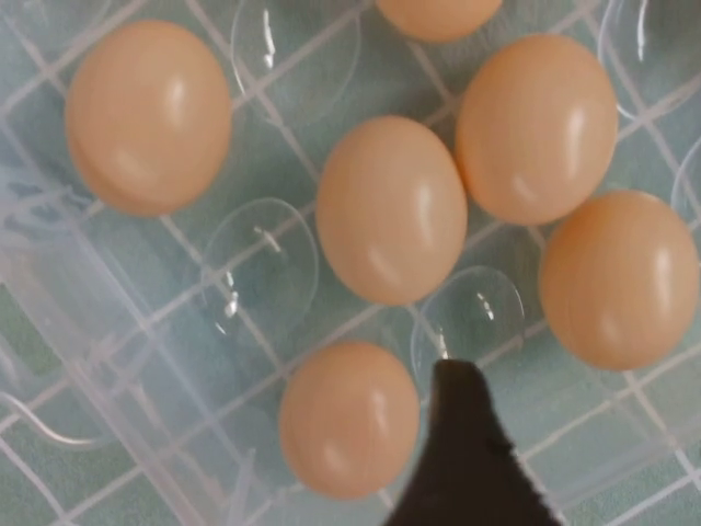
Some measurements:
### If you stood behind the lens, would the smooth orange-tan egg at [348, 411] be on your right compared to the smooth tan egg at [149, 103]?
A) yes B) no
A) yes

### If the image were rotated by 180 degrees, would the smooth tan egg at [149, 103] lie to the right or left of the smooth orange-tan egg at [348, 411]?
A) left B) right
B) right

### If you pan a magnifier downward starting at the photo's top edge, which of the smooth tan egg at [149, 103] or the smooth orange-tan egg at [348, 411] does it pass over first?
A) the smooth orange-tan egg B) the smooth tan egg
B) the smooth tan egg

